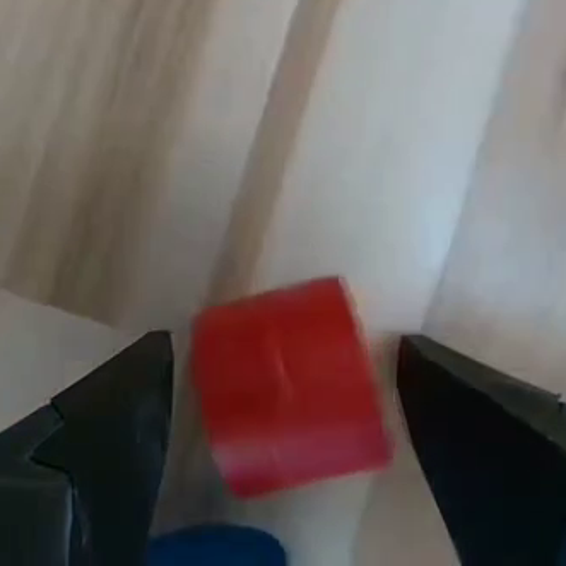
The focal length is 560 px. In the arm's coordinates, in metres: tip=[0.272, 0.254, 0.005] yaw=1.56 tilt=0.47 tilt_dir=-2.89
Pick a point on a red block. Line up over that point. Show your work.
Red block: pixel (291, 383)
Going straight down, the gripper lands at: (289, 356)
Offset right in the image ≈ 0.000 m
Offset up in the image ≈ -0.004 m
Image right, in the arm's axes = (cos(yaw), sin(yaw)) = (cos(1.56), sin(1.56)) = (0.011, 1.000)
Image up, in the arm's axes = (-sin(yaw), cos(yaw)) = (-1.000, 0.011)
Move = offset right · image right + offset up · image up = 0.000 · (0.011, 1.000) + (-0.004) · (-1.000, 0.011) = (0.004, 0.000) m
New position = tip + move = (0.272, 0.254) + (0.004, 0.000) = (0.276, 0.254) m
Distance to move = √(0.004² + 0.000²) = 0.004 m
Lined up already (within 0.02 m)? 0.004 < 0.02, so yes
